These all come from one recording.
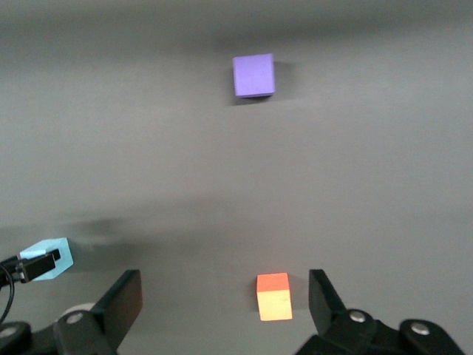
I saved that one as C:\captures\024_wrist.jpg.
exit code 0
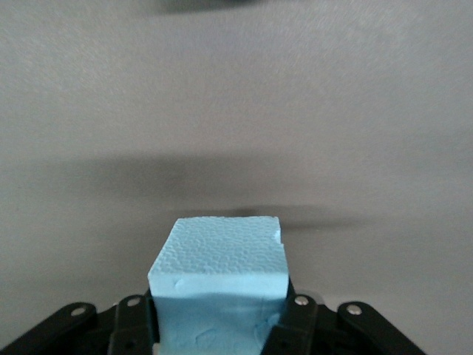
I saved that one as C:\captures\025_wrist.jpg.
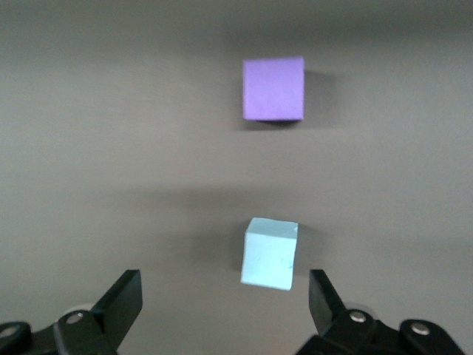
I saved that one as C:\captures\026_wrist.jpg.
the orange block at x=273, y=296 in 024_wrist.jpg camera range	53.3cm
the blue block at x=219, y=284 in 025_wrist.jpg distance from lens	11.6cm
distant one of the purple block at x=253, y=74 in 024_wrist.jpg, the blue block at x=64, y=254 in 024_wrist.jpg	the blue block
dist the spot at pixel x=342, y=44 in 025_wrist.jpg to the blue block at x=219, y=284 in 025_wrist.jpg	16.1cm
